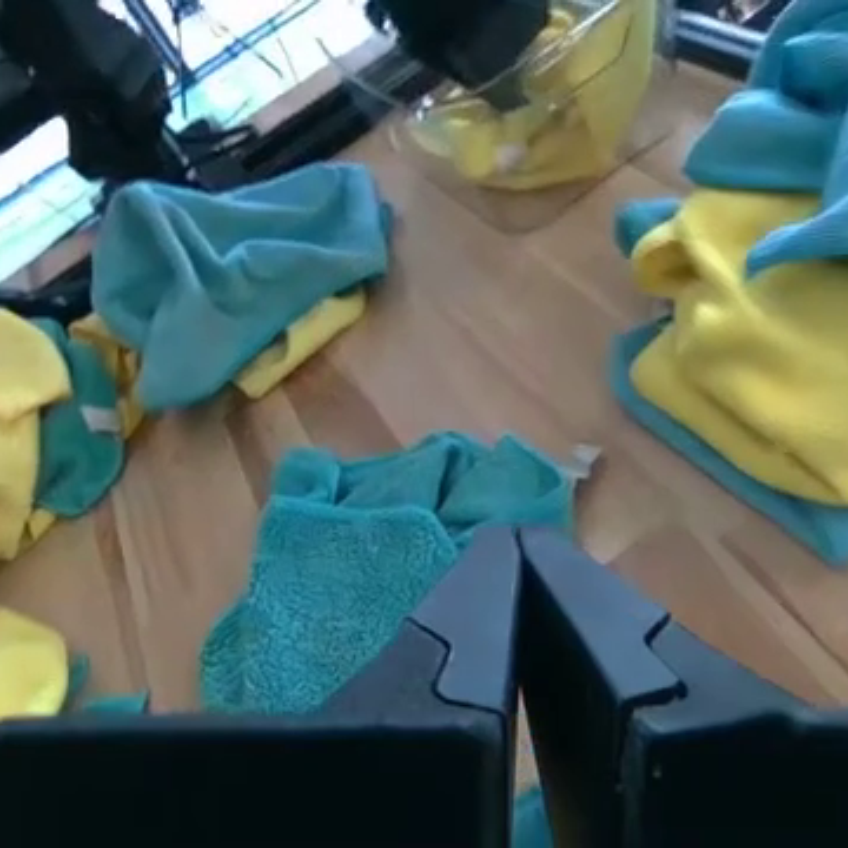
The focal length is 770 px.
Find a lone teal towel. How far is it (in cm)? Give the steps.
Location: (366, 566)
Endpoints: (200, 656), (488, 443)
Size in pixels = √((488 - 200)² + (656 - 443)²) = 358 px
Actual size ≈ 17.3 cm
Distance from the camera = focal length · actual size / size in pixels = 770 · 17.3 / 358 = 37.2 cm
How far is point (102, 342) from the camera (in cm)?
55.6
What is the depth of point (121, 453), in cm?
50.8
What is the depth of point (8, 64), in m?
1.030
